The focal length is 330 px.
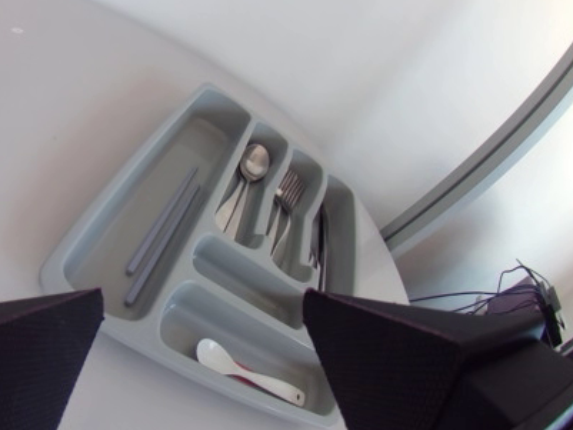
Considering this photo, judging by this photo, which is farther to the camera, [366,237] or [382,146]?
[382,146]

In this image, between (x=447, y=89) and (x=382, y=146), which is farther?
(x=382, y=146)

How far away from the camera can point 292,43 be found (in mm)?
617

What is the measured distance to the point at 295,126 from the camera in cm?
69.0

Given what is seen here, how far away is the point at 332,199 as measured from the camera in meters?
0.511

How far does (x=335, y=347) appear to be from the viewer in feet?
0.279

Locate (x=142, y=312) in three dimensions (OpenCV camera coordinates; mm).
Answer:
(-103, 73, 214)

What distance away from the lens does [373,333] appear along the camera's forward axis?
7.0 centimetres

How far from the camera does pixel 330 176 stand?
49.1 centimetres

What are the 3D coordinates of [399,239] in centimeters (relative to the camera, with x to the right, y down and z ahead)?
(23.0, 4.8, 62.8)

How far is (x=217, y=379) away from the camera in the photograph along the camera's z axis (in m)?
0.215

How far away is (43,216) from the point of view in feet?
0.716

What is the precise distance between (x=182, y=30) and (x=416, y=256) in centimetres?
92.8

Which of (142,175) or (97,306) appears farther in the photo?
(142,175)

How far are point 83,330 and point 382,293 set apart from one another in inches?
19.30

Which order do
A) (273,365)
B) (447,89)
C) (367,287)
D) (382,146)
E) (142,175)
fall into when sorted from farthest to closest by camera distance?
(382,146)
(447,89)
(367,287)
(142,175)
(273,365)

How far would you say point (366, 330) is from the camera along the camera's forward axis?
73 mm

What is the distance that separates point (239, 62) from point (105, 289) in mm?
577

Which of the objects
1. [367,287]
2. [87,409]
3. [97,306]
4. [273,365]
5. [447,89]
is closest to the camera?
[97,306]

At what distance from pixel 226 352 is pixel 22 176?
0.248 m

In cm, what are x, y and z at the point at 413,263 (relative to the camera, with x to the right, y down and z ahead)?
(43.4, 15.8, 102.8)

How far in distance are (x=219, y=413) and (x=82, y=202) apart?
0.225m

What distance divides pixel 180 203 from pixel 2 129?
0.215 metres
